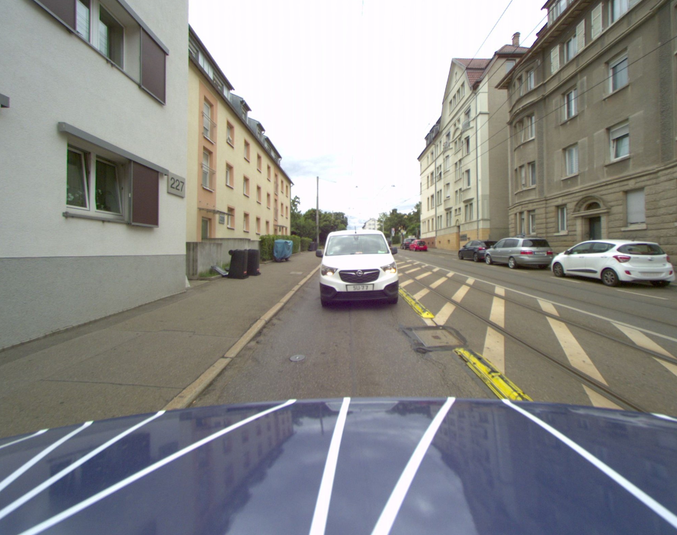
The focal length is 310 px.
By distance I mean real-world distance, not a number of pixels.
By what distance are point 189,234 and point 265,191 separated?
44.3 ft

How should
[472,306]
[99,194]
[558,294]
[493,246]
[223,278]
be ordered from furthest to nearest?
1. [493,246]
2. [223,278]
3. [558,294]
4. [472,306]
5. [99,194]

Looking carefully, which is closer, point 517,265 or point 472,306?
point 472,306

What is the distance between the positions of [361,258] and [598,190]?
48.6 feet

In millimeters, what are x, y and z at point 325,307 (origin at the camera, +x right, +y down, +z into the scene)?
(-268, 811, 6613)

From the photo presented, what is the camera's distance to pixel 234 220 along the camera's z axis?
65.3 ft

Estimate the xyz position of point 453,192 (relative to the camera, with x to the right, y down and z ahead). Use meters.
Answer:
(12.95, -8.46, 33.97)

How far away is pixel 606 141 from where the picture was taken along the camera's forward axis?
1408 centimetres

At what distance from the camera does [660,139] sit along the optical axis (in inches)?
448

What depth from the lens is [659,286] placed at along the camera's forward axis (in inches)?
369

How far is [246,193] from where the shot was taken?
22686 mm

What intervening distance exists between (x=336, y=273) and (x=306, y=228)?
3896 centimetres

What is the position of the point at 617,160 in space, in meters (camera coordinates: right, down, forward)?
(12.84, -4.91, 13.47)

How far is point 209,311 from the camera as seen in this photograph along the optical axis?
7.00m

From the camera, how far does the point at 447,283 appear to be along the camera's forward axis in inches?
423

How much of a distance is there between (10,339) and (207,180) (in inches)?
543

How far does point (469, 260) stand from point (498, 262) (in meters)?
2.71

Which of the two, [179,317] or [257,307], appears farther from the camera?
[257,307]

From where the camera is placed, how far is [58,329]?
15.7 ft

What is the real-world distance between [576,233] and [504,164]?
42.5 ft

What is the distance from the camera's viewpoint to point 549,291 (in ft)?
29.4

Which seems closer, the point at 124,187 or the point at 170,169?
the point at 124,187

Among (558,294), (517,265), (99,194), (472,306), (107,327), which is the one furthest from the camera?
(517,265)
